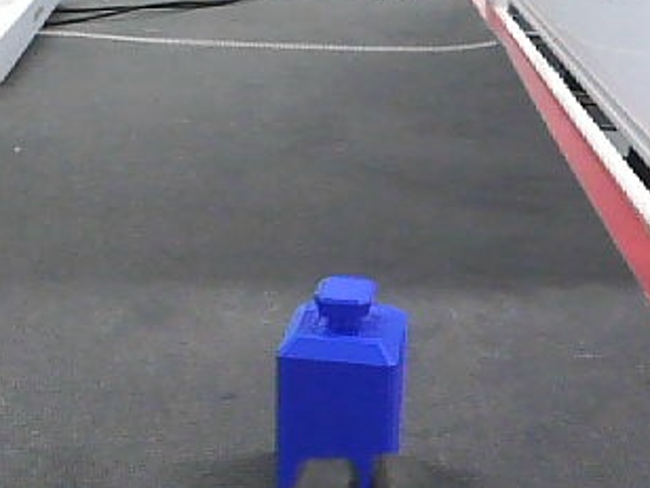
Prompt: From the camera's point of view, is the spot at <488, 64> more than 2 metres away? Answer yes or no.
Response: No

